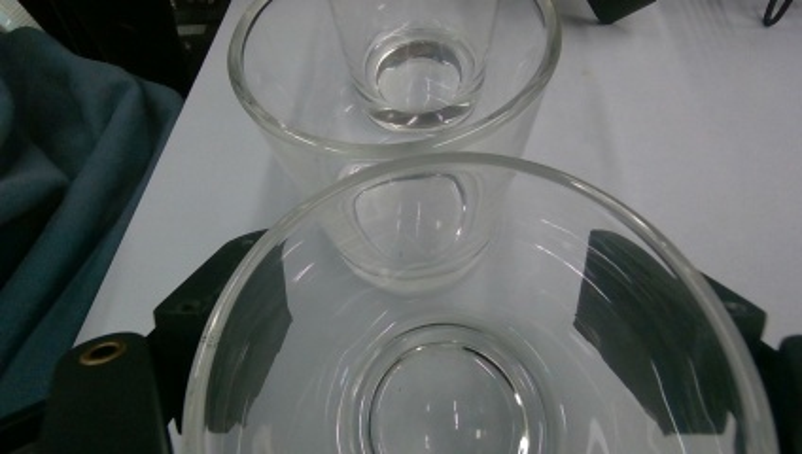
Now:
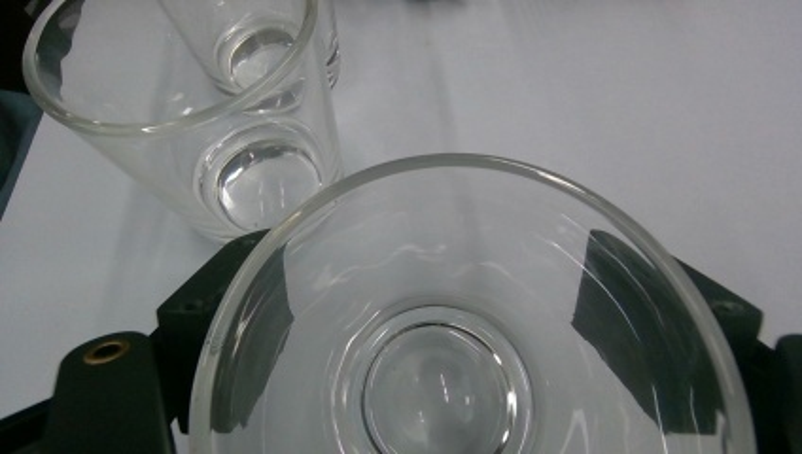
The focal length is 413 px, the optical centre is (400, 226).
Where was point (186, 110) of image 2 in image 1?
[322, 115]
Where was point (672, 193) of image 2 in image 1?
out of view
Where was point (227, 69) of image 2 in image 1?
[373, 77]
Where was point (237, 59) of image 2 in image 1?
[383, 67]
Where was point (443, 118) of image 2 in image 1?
[604, 156]
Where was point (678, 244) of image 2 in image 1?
out of view
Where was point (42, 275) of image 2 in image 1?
[169, 267]
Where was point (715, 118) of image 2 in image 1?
out of view
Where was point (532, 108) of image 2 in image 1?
[712, 158]
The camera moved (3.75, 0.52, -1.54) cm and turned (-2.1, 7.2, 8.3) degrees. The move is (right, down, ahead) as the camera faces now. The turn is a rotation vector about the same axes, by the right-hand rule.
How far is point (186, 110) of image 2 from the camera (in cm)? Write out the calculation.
Same point in image 1: (322, 115)
Lens distortion: small
Corrected for the turn = (322, 115) rotated by (2.1, -7.2, -8.3) degrees = (248, 111)
Disparity in x = 248 - 186 = 62 px
Pixels from centre = 248 - 400 = -152 px
Depth = (focal length * move right - pixels from centre * move ahead) / disparity = (413 * 3.75 - (-152) * (-1.54)) / 62 = (1548.75 - 234.08) / 62 = 1314.67 / 62 = 21.2 cm
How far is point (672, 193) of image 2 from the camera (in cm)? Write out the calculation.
Same point in image 1: out of view, so can't triangulate
Depth ~ 17.2 cm
